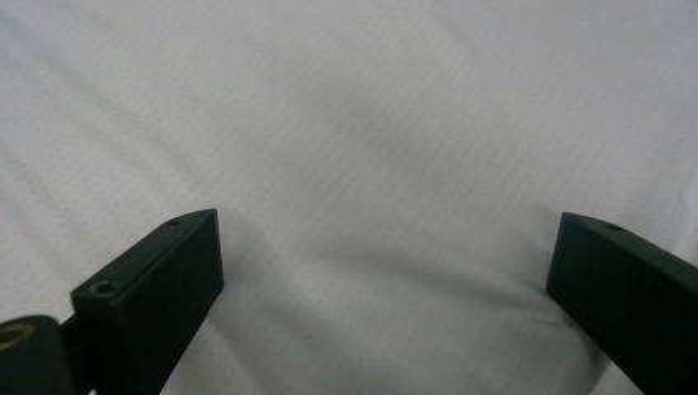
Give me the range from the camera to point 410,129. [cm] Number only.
13.7
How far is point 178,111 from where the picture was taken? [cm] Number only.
14.2
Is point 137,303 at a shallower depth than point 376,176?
yes
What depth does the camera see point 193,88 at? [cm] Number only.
14.4
